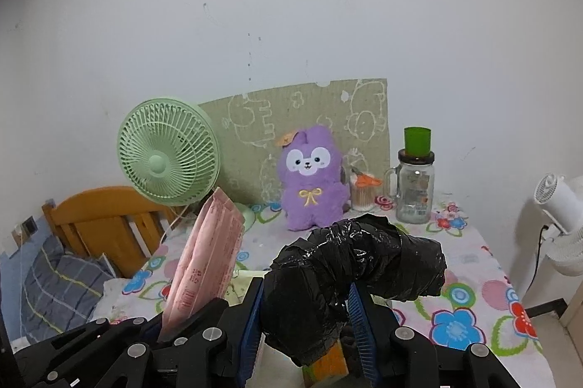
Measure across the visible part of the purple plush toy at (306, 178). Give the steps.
Real size ≈ 11.9 cm
Edges: (282, 183), (340, 172)
Size in pixels = √((340 - 282)² + (183 - 172)²) = 59 px
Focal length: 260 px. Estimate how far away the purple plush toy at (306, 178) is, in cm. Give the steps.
Depth = focal length · real size / size in pixels = 260 · 11.9 / 59 = 52.4 cm
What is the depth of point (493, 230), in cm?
62.5
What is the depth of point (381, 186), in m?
0.571
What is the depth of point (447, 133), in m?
0.517
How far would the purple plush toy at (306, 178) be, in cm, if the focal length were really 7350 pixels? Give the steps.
Depth = focal length · real size / size in pixels = 7350 · 11.9 / 59 = 1482.5 cm
